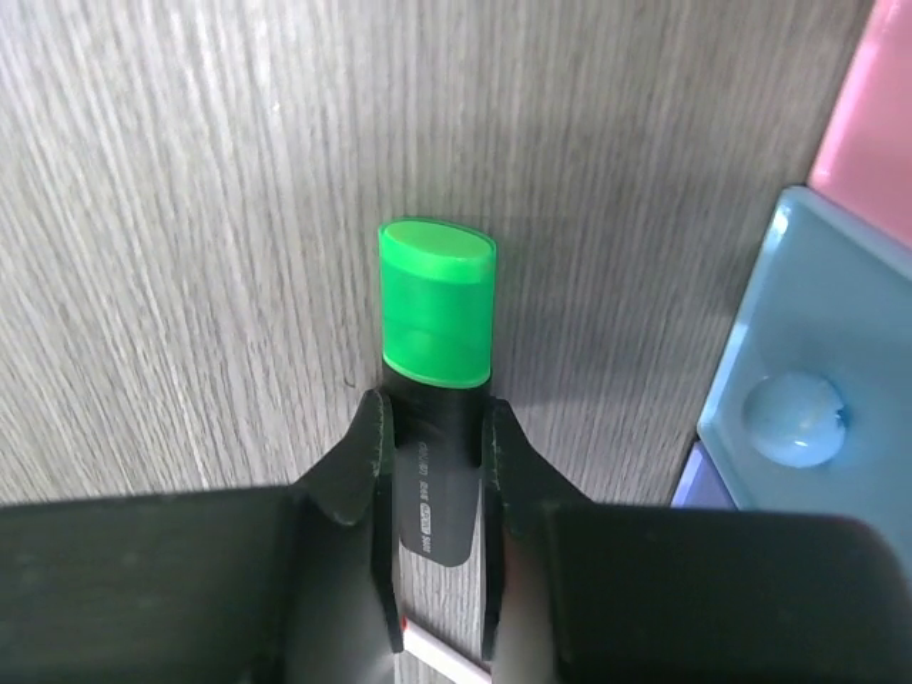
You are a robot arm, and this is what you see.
How wide does the hand have to open to take the mint highlighter?
A. 1.3 cm
B. 4.1 cm
C. 0.8 cm
D. 2.4 cm
D.
